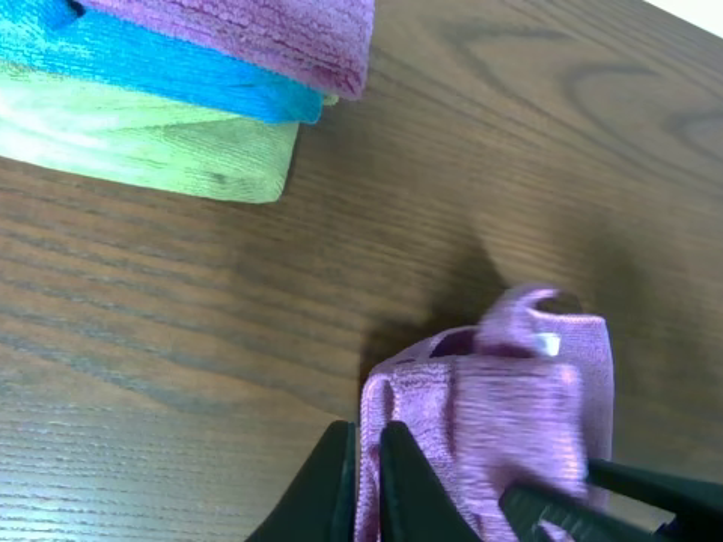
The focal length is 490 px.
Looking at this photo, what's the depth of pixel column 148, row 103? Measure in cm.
20.9 cm.
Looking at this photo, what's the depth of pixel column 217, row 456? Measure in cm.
22.8 cm.
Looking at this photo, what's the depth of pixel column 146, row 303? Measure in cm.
22.9 cm.
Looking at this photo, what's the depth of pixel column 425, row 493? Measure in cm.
6.4 cm.
